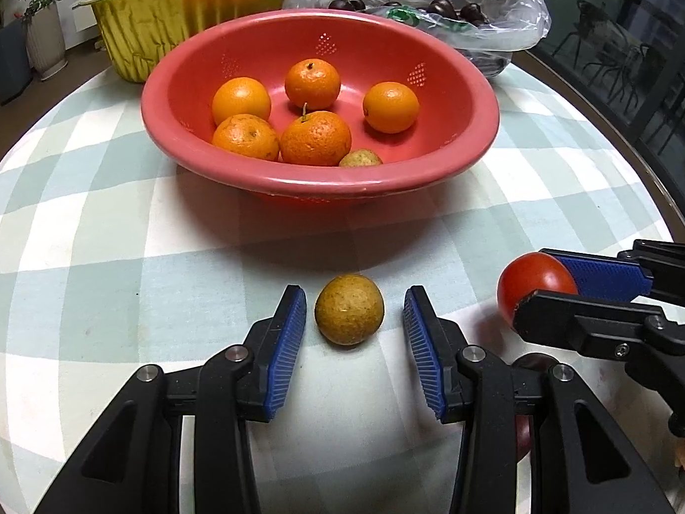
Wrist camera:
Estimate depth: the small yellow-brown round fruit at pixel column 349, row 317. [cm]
approx. 10.7 cm
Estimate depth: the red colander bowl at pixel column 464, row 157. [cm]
approx. 11.4 cm
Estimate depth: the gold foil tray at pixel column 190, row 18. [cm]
approx. 17.5 cm
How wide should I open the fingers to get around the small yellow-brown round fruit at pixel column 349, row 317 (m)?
approx. 0.028 m
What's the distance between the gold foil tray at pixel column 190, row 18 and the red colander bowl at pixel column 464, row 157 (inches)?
approx. 8.7 in
